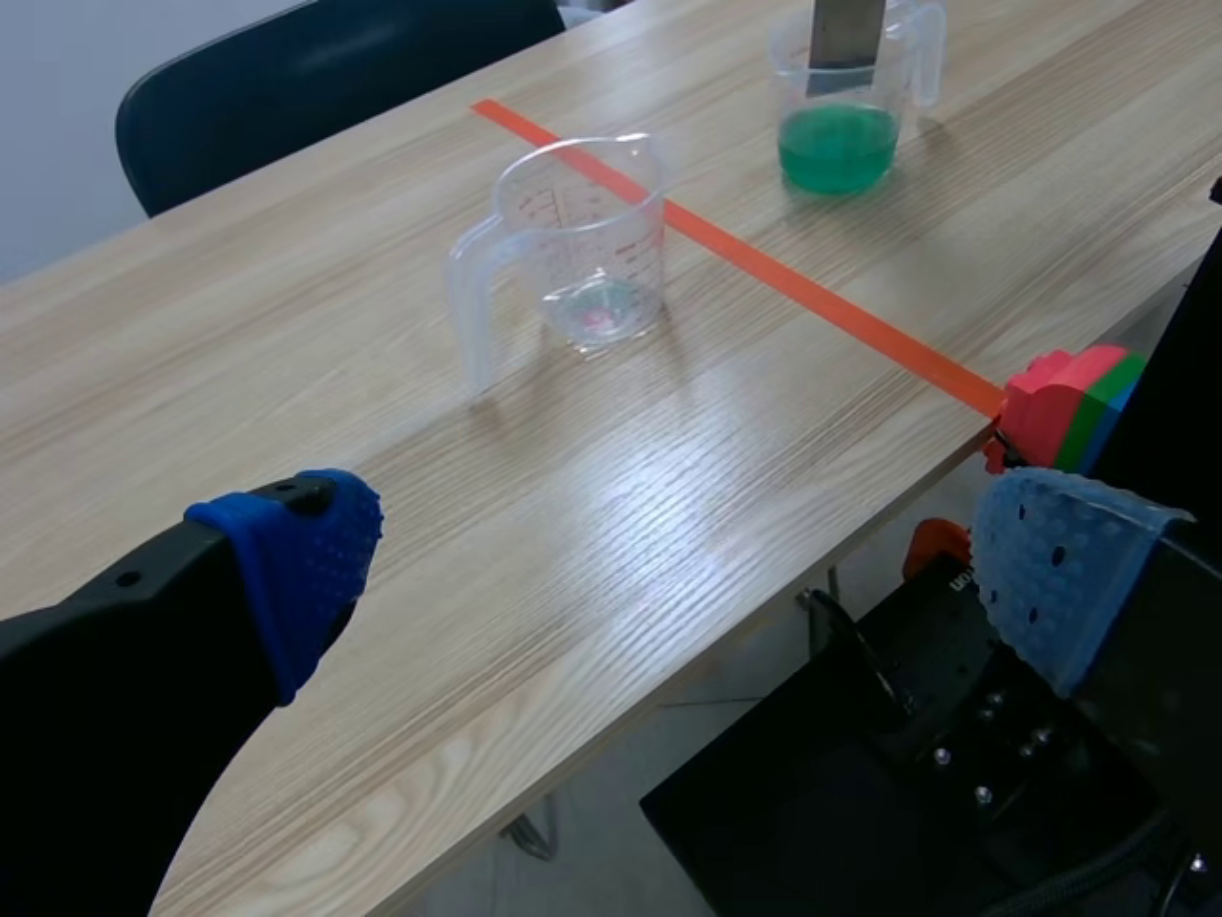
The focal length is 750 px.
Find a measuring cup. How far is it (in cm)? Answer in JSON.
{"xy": [583, 243], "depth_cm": 37.1}
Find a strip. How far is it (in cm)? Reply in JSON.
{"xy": [919, 358], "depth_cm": 39.0}
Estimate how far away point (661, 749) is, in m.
1.007
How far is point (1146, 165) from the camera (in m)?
0.468
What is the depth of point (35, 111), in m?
0.845
